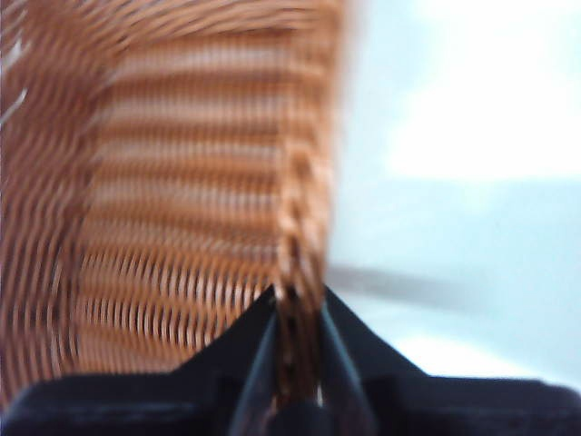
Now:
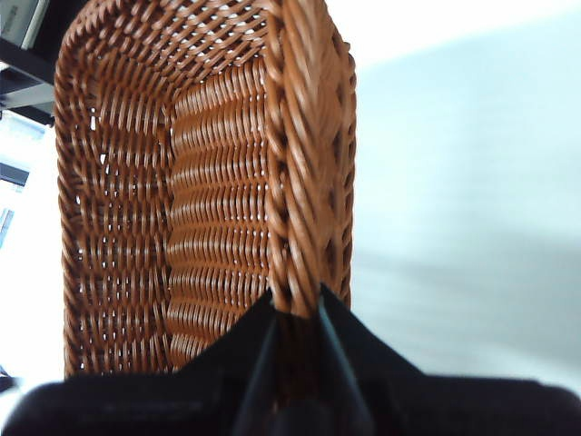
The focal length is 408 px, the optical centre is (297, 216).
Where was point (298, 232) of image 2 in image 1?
moved
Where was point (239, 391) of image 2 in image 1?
on the gripper
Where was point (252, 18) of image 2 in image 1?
out of view
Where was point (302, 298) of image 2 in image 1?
moved
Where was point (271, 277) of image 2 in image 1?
moved
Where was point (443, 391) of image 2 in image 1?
on the gripper
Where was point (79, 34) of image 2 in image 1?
out of view
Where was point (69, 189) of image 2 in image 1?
out of view
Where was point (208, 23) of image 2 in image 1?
out of view
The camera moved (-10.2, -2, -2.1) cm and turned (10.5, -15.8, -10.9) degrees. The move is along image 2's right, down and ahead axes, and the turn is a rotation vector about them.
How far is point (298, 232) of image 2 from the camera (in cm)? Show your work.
In image 1: it moved, so can't triangulate
Estimated depth ~ 11.0 cm
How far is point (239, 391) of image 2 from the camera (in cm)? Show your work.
In image 1: it moves with the camera, so can't triangulate
Estimated depth ~ 7.3 cm
